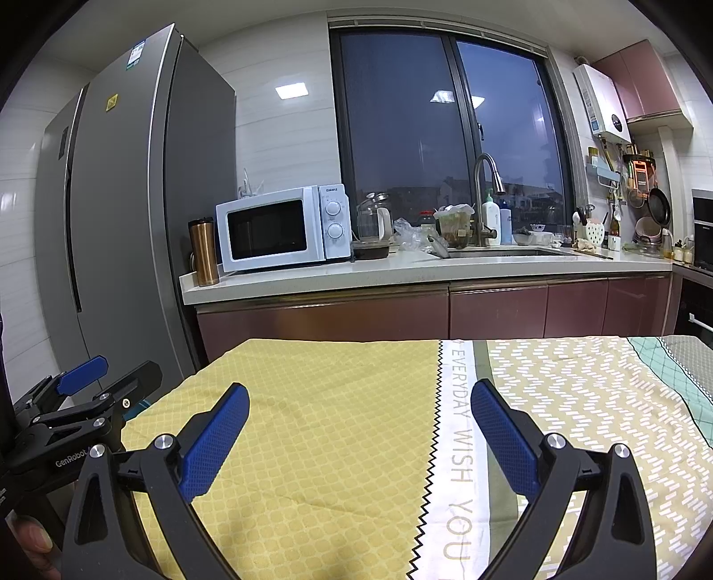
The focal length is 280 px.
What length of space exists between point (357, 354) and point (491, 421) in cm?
33.3

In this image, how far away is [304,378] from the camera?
1.180 ft

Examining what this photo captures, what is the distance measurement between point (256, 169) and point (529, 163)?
1497 millimetres

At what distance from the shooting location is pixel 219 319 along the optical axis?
2.316 ft

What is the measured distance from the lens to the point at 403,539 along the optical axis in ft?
0.435

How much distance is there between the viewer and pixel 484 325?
0.708 m

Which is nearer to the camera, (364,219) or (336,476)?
(336,476)

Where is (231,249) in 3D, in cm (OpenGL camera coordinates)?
(-44.1, 20.0, -85.0)

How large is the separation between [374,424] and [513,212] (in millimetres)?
1496

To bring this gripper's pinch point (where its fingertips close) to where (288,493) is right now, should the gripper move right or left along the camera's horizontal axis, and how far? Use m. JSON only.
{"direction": "left", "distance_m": 0.058}

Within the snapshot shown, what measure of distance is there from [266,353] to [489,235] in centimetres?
109.7

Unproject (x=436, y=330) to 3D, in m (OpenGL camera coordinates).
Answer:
(0.209, -0.061, -0.716)

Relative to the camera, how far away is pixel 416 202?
1271mm

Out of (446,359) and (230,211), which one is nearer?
(446,359)

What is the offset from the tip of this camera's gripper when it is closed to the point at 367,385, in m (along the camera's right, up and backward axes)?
(0.010, -0.060, -0.201)

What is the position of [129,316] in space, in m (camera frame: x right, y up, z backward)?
(-0.691, -0.028, -0.601)

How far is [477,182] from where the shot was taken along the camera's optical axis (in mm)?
1044

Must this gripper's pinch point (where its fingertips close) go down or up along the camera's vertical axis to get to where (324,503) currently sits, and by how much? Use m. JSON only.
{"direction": "down", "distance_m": 0.113}

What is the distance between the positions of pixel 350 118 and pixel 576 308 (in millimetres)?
1306

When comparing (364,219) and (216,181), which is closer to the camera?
(216,181)

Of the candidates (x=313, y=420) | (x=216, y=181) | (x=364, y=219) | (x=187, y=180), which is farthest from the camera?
(x=364, y=219)

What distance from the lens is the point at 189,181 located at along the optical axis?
2.311ft

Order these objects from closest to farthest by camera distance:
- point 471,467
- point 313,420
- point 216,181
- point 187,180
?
1. point 471,467
2. point 313,420
3. point 187,180
4. point 216,181

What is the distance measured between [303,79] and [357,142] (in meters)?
0.447

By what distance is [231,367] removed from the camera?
0.393 metres

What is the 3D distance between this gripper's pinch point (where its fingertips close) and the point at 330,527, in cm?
12.2

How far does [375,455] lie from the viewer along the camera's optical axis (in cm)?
21.7
